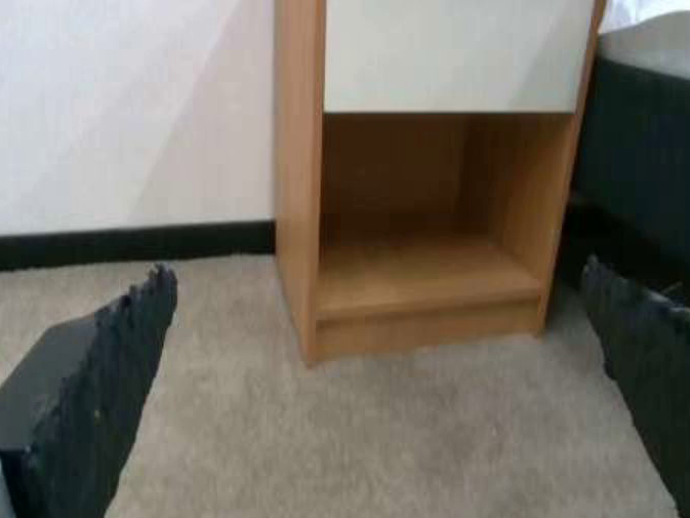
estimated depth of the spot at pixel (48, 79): 31.1 in
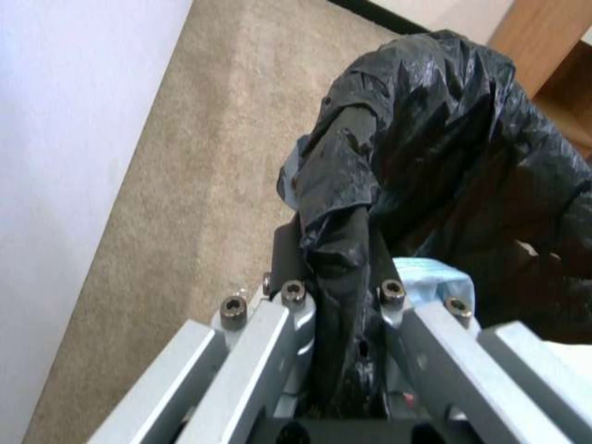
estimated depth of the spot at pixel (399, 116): 5.5 in
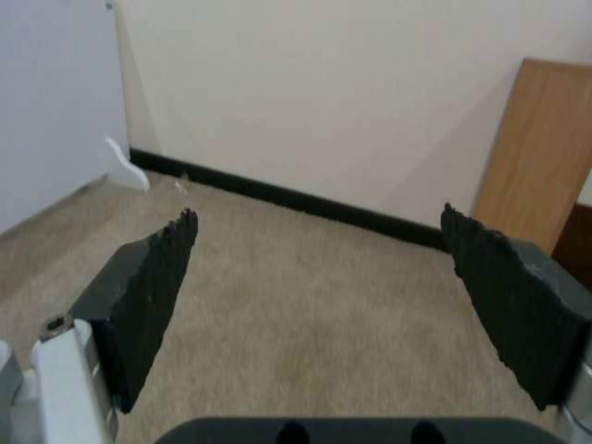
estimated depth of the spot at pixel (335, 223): 36.8 in
